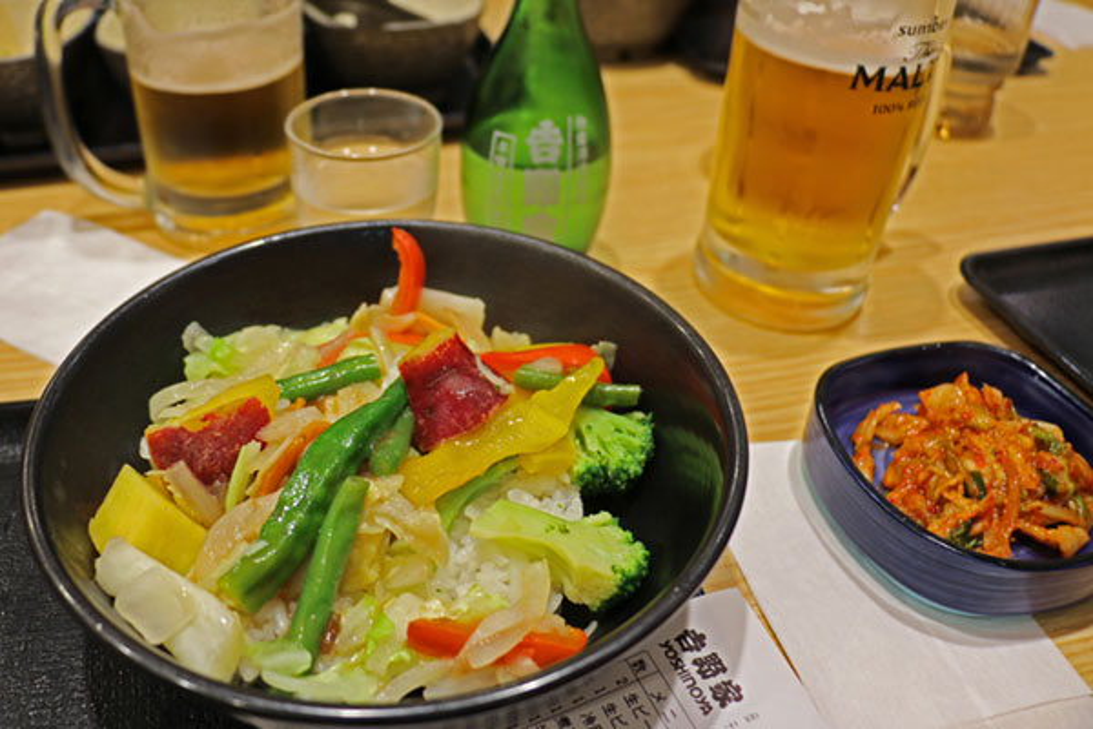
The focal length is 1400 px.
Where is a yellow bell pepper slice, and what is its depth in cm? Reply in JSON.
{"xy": [500, 438], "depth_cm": 34.0}
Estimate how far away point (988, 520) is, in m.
0.37
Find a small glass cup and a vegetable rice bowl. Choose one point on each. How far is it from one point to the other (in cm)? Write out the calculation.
Small glass cup: at (365, 155), depth ≈ 43.2 cm
Vegetable rice bowl: at (379, 502), depth ≈ 32.5 cm
Difference across the image ≈ 9.7 cm
Depth difference = 43.2 - 32.5 = 10.7 cm
Total distance = √(difference across the image² + depth difference²) = √(9.7² + 10.7²) = 14.4 cm
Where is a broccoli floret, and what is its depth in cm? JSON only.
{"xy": [571, 551], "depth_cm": 32.3}
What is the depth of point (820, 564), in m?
0.37
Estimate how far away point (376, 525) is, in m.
0.32
